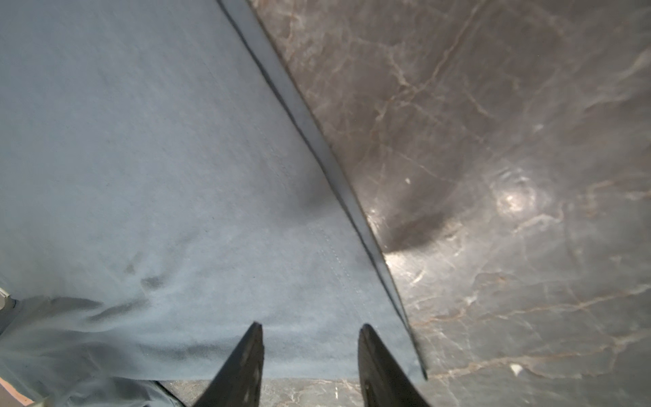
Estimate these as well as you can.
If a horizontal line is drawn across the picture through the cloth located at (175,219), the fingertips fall below it.
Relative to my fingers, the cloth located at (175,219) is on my left.
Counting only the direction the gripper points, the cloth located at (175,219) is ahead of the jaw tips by 6.8 centimetres.
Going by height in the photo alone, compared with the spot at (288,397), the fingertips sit higher.
